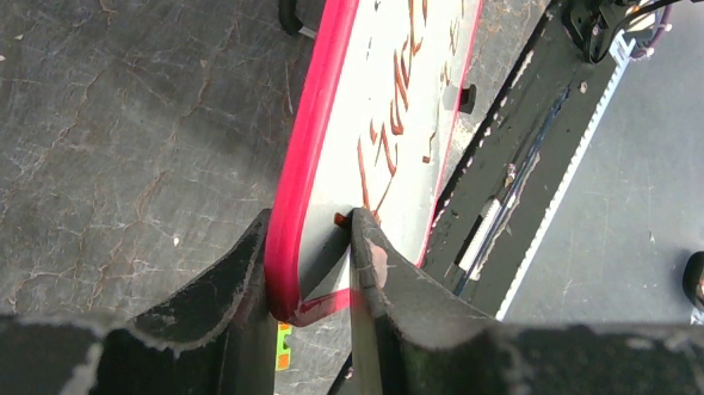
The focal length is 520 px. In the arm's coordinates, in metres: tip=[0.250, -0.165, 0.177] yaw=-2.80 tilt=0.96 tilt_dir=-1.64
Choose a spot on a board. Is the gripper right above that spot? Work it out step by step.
Board: pixel (365, 160)
Going straight down, the gripper lands at: (167, 180)
Error right in the image: about 0.010 m
Error up in the image: about 0.018 m
Image right, in the arm's axes = (cos(yaw), sin(yaw)) = (cos(-2.80), sin(-2.80)) = (-0.942, -0.335)
Image up, in the arm's axes = (-sin(yaw), cos(yaw)) = (0.335, -0.942)
Move = error right * image right + error up * image up = 0.010 * (-0.942, -0.335) + 0.018 * (0.335, -0.942) = (-0.003, -0.020) m
Target = tip + move = (0.250, -0.165) + (-0.003, -0.020) = (0.247, -0.185) m
Length of the move = sqrt((-0.003)^2 + (-0.020)^2) = 0.02022 m
Lined up (within 0.02 m)? 0.02022 >= 0.02, so no
